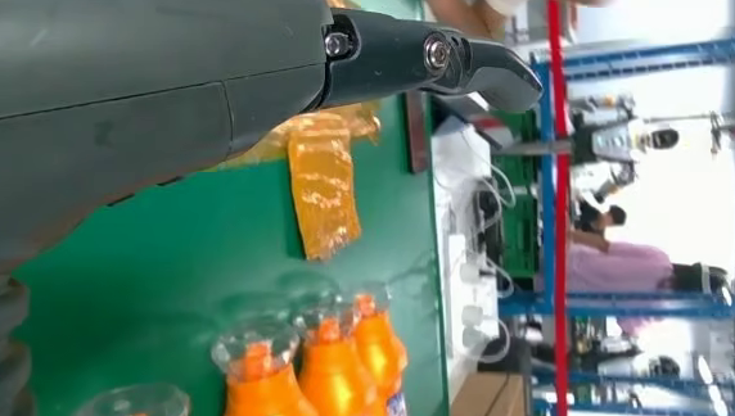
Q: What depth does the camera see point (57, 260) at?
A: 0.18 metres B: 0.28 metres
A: B
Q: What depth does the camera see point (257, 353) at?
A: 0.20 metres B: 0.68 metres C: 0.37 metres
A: C
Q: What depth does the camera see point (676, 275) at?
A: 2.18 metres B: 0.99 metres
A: A
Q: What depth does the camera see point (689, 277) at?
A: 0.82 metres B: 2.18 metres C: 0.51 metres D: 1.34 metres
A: B
